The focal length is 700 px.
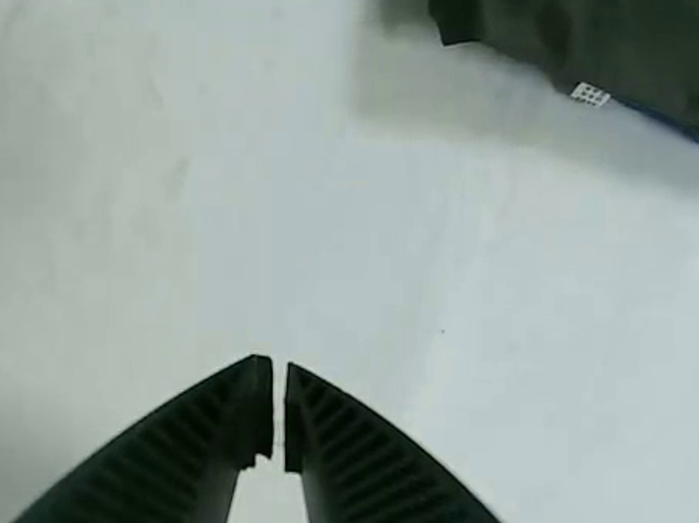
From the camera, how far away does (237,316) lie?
0.263m

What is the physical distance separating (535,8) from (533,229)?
0.285 feet

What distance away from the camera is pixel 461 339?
28.0 cm

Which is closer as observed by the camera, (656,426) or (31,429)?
(31,429)

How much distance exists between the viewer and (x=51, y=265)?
0.250 metres

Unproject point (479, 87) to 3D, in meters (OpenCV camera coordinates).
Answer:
(0.053, -0.071, 0.289)

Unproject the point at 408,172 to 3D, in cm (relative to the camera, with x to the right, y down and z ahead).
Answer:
(2.3, -3.5, 28.0)

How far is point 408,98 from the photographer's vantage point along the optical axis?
28.3 centimetres

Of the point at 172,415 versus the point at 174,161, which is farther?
the point at 174,161

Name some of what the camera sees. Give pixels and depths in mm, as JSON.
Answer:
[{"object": "dark green shirt", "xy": [622, 2], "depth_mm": 253}]

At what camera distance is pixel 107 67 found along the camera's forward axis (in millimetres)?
259

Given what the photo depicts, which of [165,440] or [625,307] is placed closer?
[165,440]

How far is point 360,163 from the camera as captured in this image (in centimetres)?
27.7

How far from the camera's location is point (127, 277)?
0.255 meters

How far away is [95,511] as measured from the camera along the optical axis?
0.089 metres

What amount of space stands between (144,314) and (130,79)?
88mm

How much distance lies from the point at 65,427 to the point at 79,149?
4.02 inches

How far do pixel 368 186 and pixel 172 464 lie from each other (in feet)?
0.617
